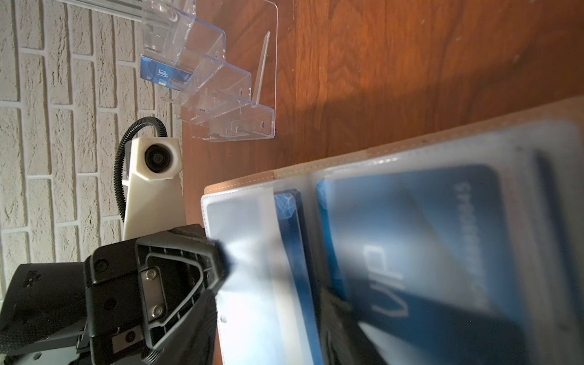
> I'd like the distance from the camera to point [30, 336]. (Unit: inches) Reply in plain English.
The estimated depth of point [30, 336] from the camera is 5.7 inches.
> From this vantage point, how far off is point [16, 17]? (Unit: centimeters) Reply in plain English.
Point [16, 17] has a depth from the camera of 43.5 centimeters.
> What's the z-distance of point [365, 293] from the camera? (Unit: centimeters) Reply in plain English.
Point [365, 293] appears at a camera distance of 8.2 centimeters.
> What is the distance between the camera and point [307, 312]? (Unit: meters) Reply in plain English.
The depth of point [307, 312] is 0.092 meters.
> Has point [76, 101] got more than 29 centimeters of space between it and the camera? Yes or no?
yes
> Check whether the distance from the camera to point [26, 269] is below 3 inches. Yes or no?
no
